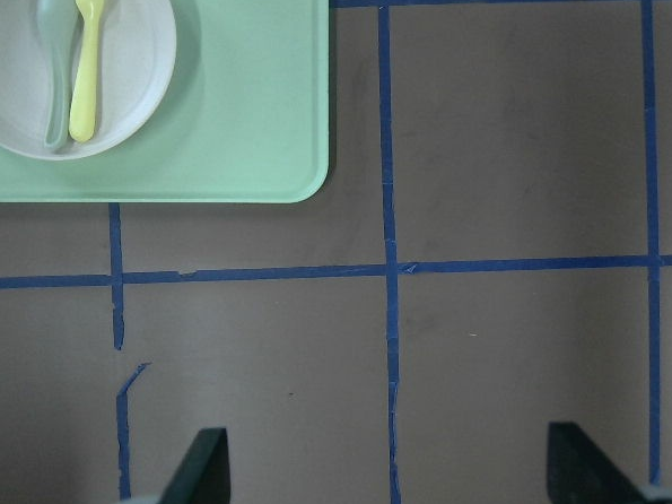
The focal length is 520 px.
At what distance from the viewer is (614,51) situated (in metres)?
0.46

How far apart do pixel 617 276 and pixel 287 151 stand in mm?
321

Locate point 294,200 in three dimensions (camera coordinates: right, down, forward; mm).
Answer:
(-37, -45, 461)

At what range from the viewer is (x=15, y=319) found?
47.5cm

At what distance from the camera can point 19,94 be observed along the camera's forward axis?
1.521 ft

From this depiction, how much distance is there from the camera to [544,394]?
0.48m

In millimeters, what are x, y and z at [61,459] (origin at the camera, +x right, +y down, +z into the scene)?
(-251, 190, 483)

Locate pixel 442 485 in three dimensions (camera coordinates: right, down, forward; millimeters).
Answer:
(99, 217, 487)

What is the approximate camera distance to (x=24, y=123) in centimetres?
46.5

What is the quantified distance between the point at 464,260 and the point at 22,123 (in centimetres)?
41.2

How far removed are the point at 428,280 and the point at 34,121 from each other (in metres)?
0.38

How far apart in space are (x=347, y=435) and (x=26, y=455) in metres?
0.29

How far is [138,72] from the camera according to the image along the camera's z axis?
462mm

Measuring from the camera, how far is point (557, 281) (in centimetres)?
47.6

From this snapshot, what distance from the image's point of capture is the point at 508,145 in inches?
18.44

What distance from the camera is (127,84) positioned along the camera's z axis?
1.519 feet

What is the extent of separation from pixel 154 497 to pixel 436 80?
45.8cm

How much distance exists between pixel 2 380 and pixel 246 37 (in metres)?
0.38
